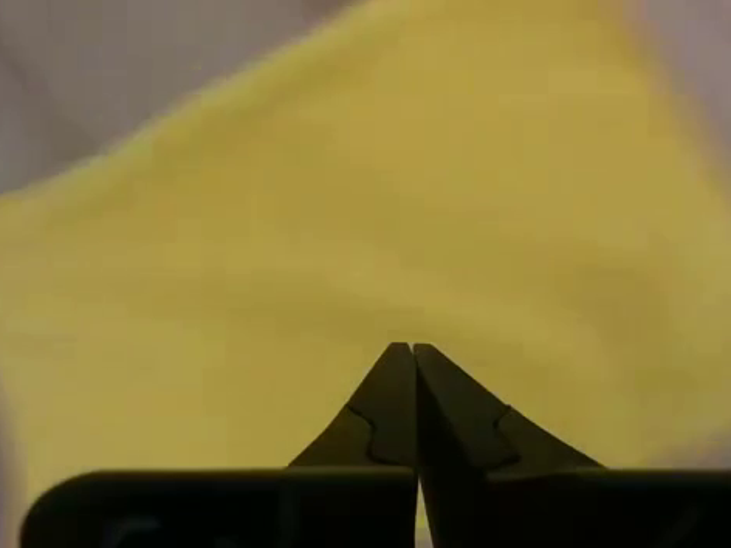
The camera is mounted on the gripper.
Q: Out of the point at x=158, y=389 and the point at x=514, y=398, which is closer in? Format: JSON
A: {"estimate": "point at x=514, y=398"}
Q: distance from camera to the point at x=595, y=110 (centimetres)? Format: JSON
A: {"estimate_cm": 18.0}
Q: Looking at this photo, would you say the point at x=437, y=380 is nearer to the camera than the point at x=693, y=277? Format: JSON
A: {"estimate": true}
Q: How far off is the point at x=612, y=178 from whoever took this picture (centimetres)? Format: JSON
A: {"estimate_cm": 17.6}
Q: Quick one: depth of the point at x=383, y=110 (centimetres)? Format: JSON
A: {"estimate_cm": 19.8}
